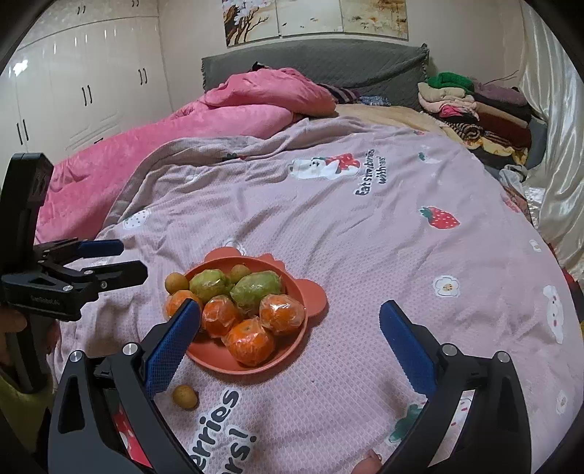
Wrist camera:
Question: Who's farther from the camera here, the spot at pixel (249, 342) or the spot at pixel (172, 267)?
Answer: the spot at pixel (172, 267)

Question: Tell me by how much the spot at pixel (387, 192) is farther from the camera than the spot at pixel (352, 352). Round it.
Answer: about 19 cm

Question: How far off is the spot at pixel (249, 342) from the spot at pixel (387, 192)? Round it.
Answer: about 32 cm

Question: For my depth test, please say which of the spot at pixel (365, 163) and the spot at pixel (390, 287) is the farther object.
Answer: the spot at pixel (365, 163)

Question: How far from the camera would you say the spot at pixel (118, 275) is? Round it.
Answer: about 12 cm

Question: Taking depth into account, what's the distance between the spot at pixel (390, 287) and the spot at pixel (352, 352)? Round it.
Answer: about 8 cm

